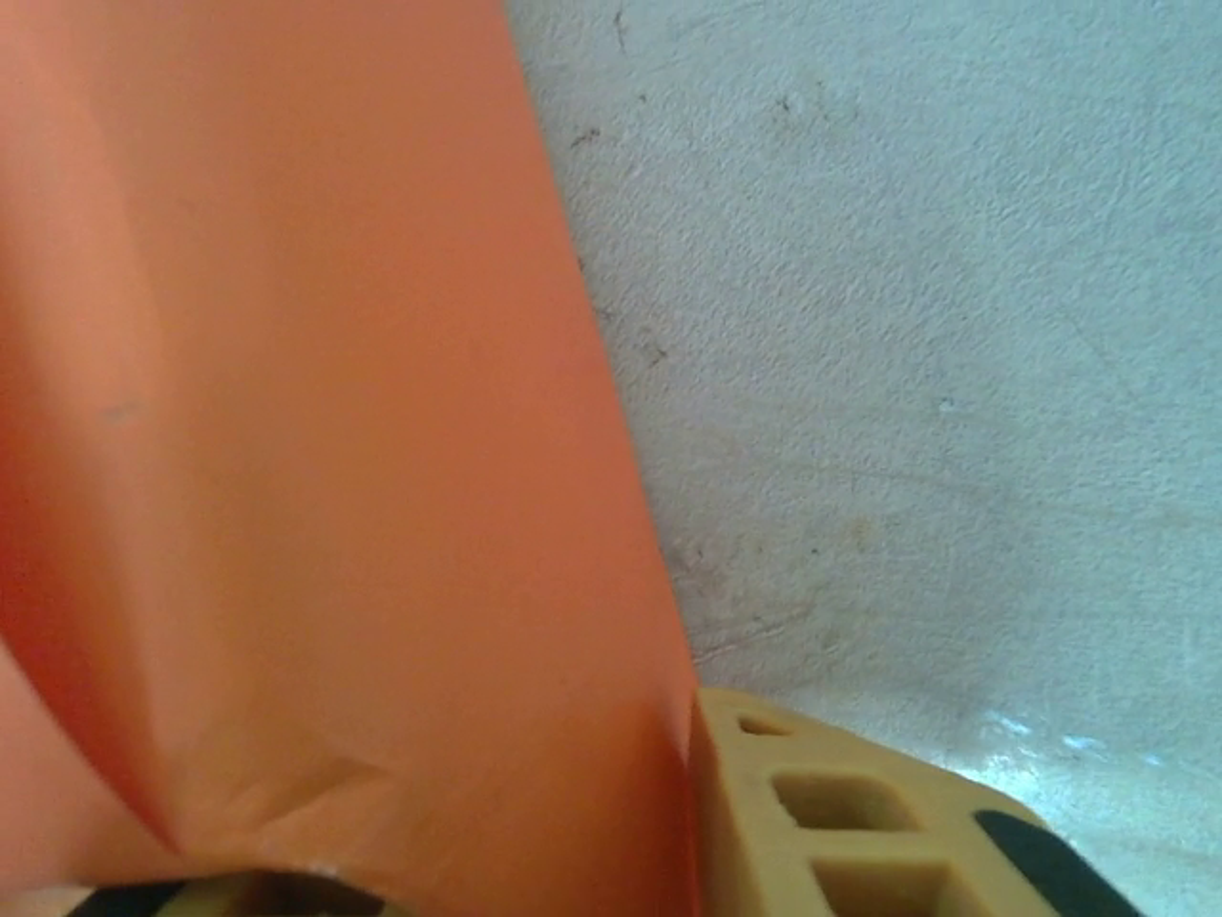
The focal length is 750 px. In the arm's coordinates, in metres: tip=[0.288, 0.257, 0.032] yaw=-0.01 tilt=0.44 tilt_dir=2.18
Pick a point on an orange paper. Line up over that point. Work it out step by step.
Orange paper: at (340, 621)
Where the gripper would land: (612, 725)
Offset right in the image ≈ -0.019 m
Offset up in the image ≈ 0.021 m
Image right, in the arm's axes = (cos(yaw), sin(yaw)) = (cos(-0.01), sin(-0.01)) = (1.000, -0.010)
Image up, in the arm's axes = (-sin(yaw), cos(yaw)) = (0.010, 1.000)
Move = offset right * image right + offset up * image up = -0.019 * (1.000, -0.010) + 0.021 * (0.010, 1.000) = (-0.019, 0.021) m
New position = tip + move = (0.288, 0.257) + (-0.019, 0.021) = (0.269, 0.278) m
Length of the move = sqrt((-0.019)^2 + 0.021^2) = 0.028 m
Lined up already (within 0.02 m)? 0.028 >= 0.02, so no
